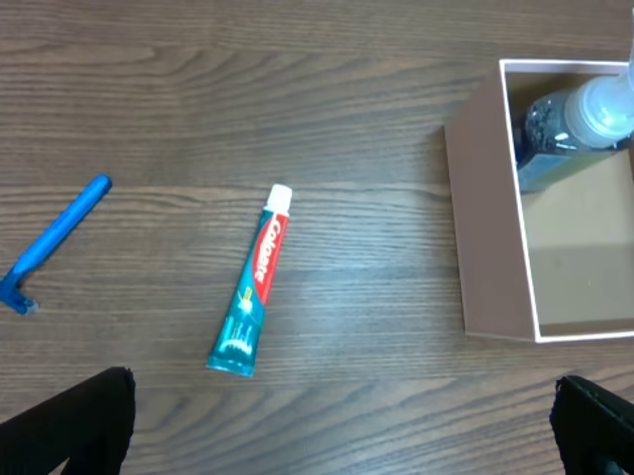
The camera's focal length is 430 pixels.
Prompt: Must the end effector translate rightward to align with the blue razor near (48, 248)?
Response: No.

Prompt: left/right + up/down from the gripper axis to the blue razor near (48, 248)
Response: The alignment correction needed for the blue razor near (48, 248) in the gripper's frame is 21.6 cm left and 7.0 cm down.

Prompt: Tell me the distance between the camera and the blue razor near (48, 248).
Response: Along the camera's viewing axis, the blue razor near (48, 248) is 30.9 cm out.

